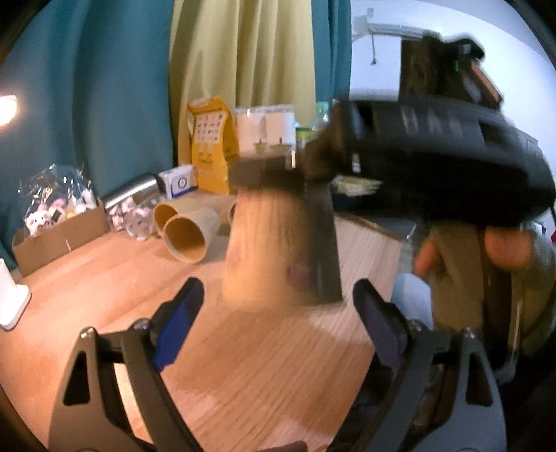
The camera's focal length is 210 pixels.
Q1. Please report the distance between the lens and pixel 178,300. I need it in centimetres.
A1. 9.2 cm

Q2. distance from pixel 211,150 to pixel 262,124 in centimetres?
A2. 15.2 cm

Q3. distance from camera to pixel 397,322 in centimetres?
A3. 7.2 cm

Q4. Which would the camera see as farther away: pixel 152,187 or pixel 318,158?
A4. pixel 152,187

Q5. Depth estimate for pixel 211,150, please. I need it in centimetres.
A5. 51.5 cm

